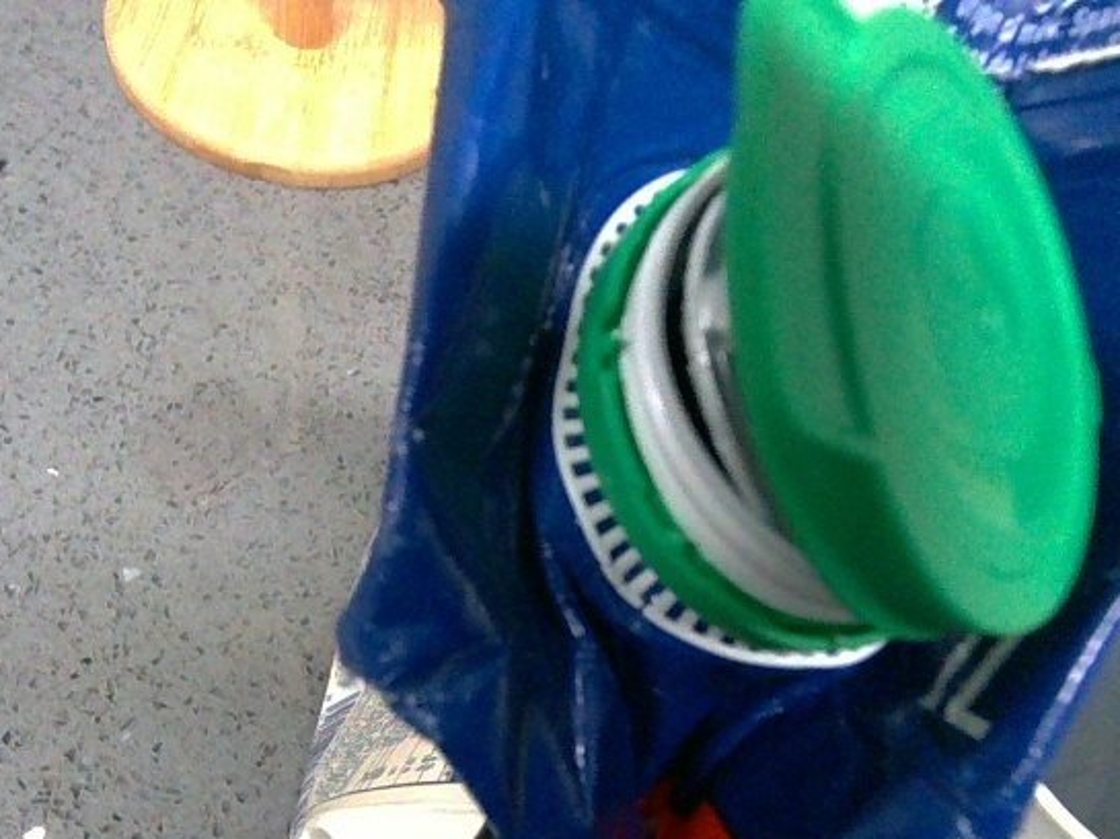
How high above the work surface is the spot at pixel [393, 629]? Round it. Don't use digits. Six inches
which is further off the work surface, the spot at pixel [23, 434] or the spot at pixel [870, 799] The spot at pixel [870, 799]
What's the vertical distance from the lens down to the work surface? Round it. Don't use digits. Eight inches
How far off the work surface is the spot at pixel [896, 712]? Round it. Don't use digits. Six inches
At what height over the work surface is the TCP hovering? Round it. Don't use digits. Five inches
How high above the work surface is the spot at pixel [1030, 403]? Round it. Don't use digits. Seven inches
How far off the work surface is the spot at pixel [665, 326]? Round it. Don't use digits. Seven inches
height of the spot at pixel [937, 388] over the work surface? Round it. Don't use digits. Seven inches
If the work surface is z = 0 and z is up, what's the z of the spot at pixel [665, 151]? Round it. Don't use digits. Seven inches
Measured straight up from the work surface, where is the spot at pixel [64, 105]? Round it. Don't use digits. Zero inches
